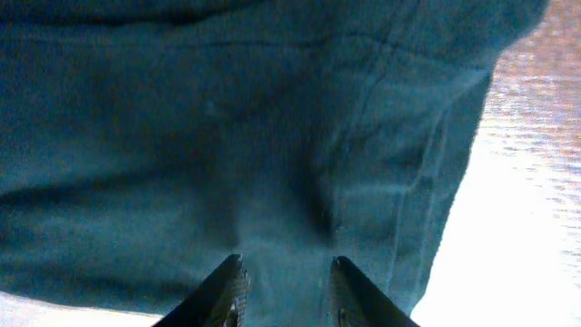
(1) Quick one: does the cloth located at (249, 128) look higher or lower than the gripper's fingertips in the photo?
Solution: Higher.
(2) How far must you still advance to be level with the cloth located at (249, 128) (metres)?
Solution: 0.023 metres.
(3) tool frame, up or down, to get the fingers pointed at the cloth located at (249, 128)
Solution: Up.
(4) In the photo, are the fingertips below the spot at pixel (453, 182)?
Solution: Yes.
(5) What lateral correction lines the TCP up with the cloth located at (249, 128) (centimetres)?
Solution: Left by 1.3 centimetres.
